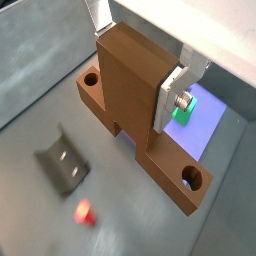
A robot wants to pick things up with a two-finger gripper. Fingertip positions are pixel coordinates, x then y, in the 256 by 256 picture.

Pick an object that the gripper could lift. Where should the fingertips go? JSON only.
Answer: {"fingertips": [[77, 203], [95, 225]]}

